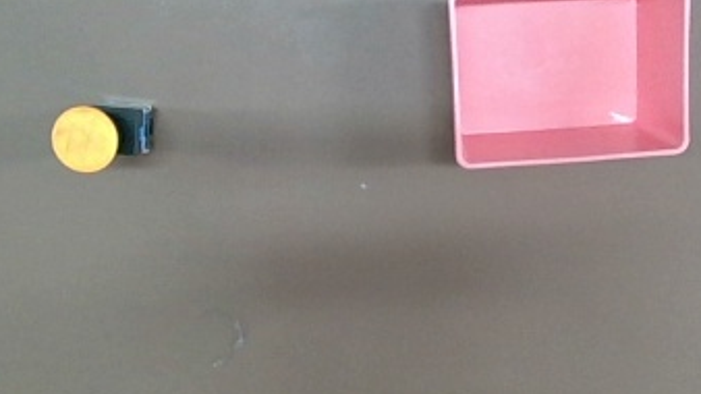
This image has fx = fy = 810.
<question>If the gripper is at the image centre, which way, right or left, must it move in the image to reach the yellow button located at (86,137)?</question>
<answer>Left.</answer>
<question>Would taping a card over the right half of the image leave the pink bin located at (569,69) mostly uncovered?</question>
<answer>No.</answer>
